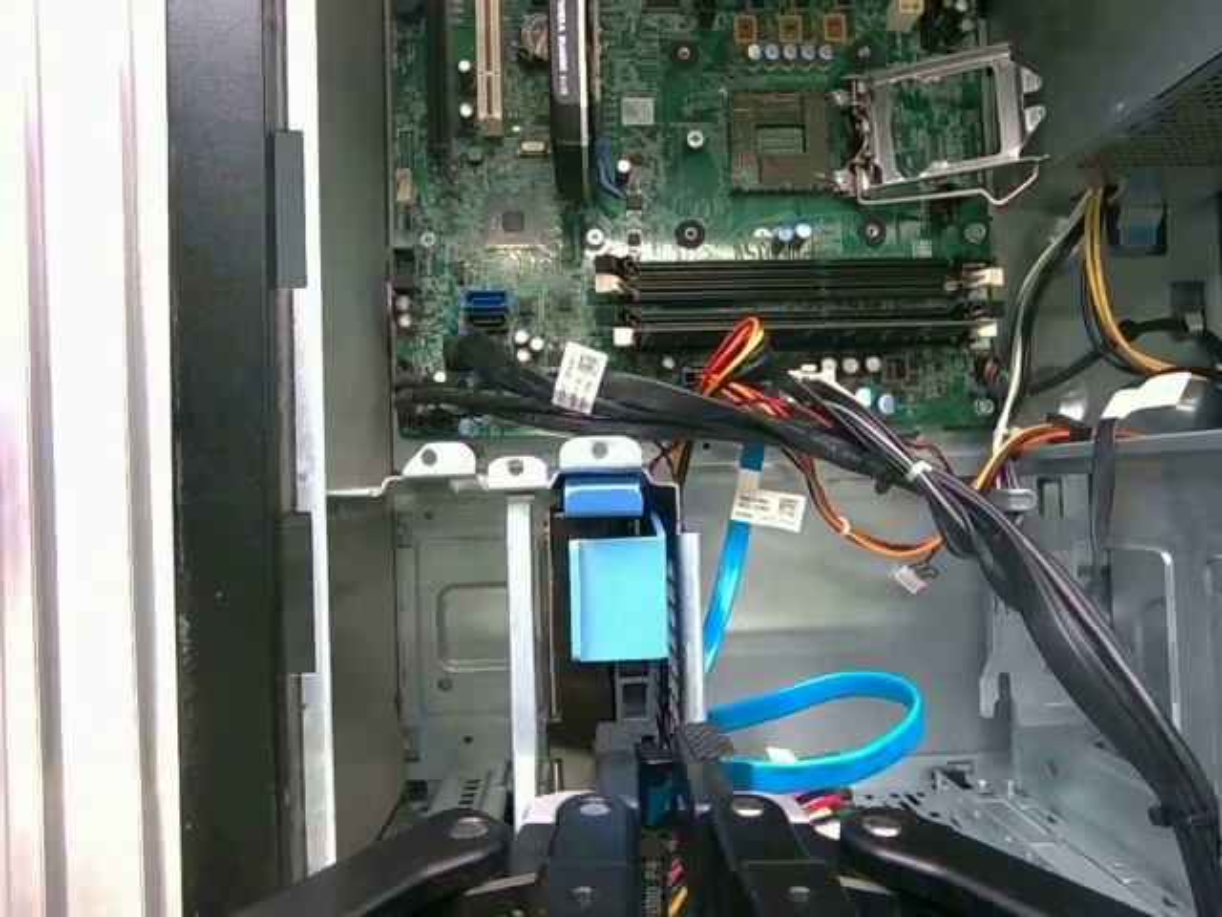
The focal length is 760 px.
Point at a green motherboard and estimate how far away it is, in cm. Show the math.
Pixel: (718, 132)
Edges: (392, 213), (988, 213)
Size in the image = 988 - 392 = 596 px
Actual size ~ 24.3 cm
Depth = focal length * actual size / size in the image = 760 * 24.3 / 596 = 31.0 cm
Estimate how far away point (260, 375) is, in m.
0.14
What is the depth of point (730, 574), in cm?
26.4
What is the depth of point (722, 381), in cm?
24.7
